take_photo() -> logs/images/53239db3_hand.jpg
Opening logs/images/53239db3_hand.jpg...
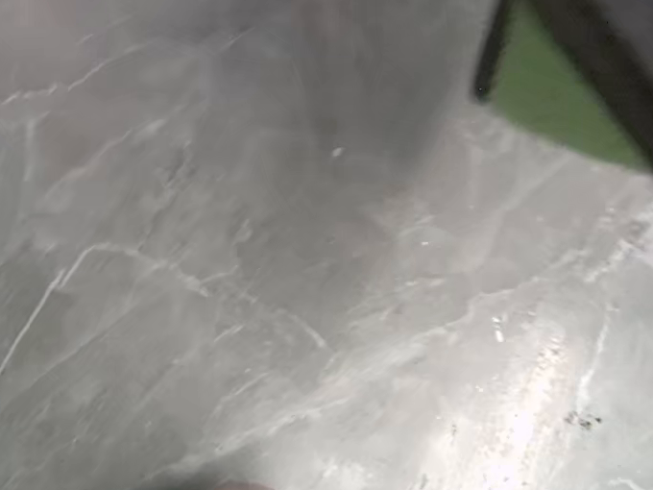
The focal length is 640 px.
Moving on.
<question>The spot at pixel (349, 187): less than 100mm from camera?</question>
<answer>no</answer>
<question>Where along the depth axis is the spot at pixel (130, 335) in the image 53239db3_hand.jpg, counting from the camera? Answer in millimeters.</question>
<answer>~283mm</answer>
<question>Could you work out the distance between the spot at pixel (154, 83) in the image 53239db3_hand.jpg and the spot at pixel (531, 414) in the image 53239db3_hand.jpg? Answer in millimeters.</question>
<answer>~237mm</answer>
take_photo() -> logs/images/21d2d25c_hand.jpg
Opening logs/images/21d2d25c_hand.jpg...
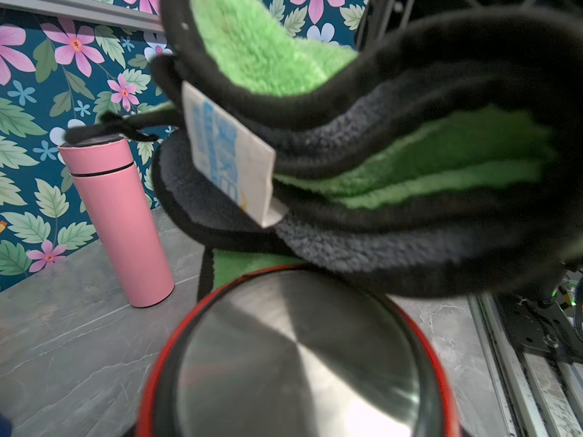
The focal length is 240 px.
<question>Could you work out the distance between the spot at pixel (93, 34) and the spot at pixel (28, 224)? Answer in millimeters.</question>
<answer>~363mm</answer>
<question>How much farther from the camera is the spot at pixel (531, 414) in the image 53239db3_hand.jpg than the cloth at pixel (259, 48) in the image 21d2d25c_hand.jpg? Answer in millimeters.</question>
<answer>236mm</answer>
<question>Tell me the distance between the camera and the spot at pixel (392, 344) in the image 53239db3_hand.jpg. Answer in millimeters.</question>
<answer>~305mm</answer>
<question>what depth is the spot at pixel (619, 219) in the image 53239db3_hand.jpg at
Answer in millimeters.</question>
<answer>~348mm</answer>
